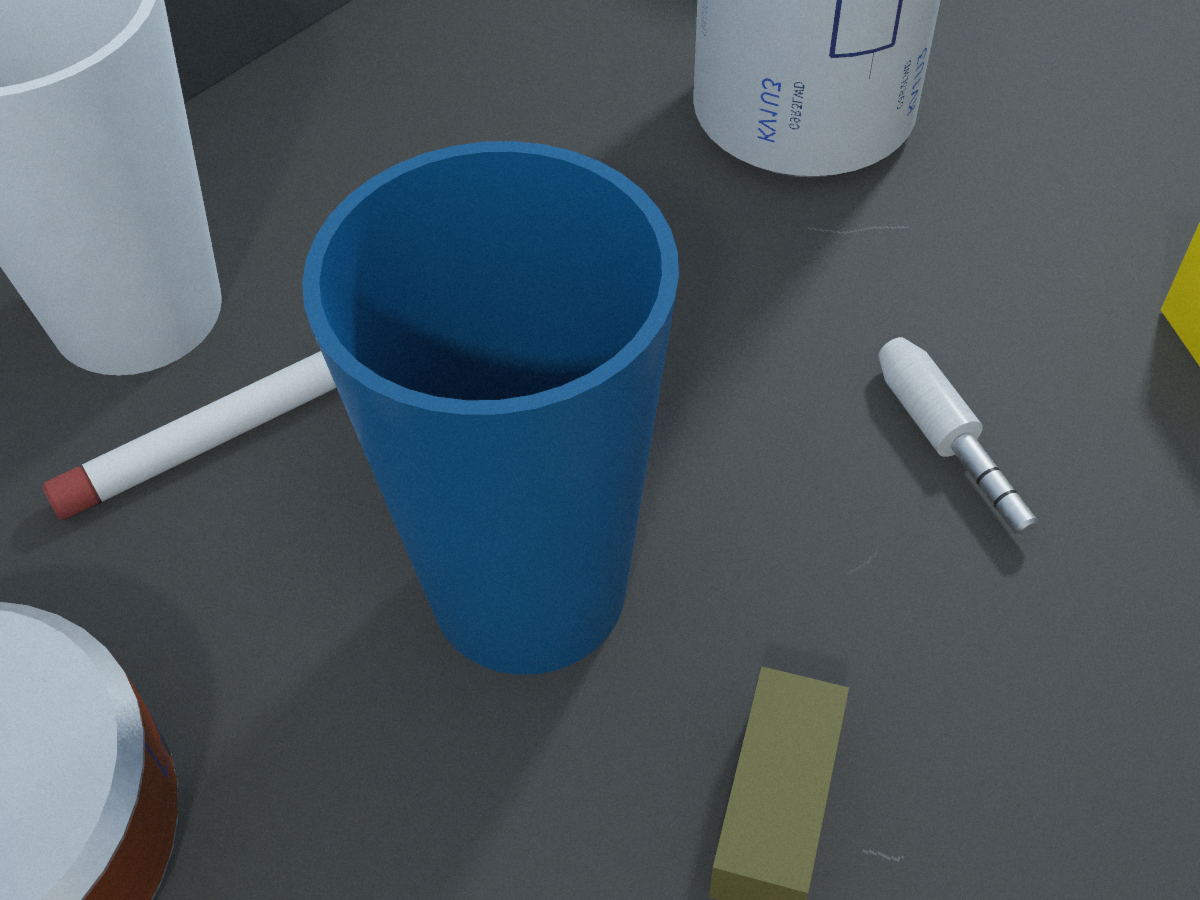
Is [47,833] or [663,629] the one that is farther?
[663,629]

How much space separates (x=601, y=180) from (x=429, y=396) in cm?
6.0

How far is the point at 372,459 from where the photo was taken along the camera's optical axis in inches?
10.40

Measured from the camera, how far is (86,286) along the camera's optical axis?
1.137 feet

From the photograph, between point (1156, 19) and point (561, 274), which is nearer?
point (561, 274)

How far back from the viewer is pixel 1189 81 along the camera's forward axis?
1.456 ft

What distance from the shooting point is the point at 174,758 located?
313 mm

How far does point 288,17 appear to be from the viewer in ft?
1.510

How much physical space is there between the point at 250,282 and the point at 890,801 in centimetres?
22.6

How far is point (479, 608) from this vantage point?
0.968ft

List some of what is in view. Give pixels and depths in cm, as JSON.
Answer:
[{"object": "cup", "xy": [500, 321], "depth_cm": 29.9}, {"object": "plug", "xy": [950, 425], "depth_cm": 34.9}]

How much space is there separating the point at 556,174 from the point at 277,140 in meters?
0.196

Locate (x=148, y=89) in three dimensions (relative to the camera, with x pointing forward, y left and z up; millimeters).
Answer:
(317, 102, 82)

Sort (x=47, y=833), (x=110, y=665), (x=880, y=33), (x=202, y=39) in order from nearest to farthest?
(x=47, y=833) → (x=110, y=665) → (x=880, y=33) → (x=202, y=39)

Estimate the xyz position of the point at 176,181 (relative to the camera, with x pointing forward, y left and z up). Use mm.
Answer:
(343, 104, 66)

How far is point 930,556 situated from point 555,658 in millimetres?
96

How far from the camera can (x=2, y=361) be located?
384 millimetres

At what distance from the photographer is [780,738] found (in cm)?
29.4
